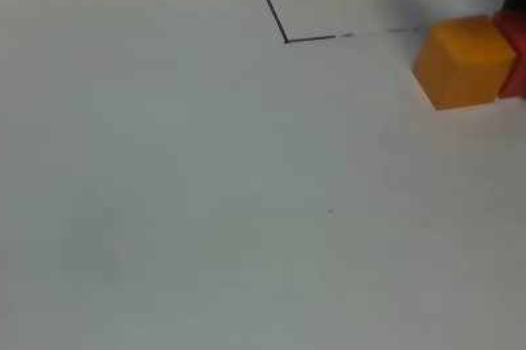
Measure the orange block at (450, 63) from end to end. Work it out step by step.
Physical size: about 6.2 cm
Edges: (413, 69), (516, 54)
Apparent size = sqrt((516 - 413)^2 + (69 - 54)^2) = 104 px
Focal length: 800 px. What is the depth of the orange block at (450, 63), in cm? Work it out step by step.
Depth = focal length * physical size / apparent size = 800 * 6.2 / 104 = 47.7 cm
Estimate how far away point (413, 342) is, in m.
0.407
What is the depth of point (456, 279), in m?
0.431
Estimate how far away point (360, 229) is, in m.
0.448
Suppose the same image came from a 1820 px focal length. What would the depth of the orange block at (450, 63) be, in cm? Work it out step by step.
Depth = focal length * physical size / apparent size = 1820 * 6.2 / 104 = 108.5 cm
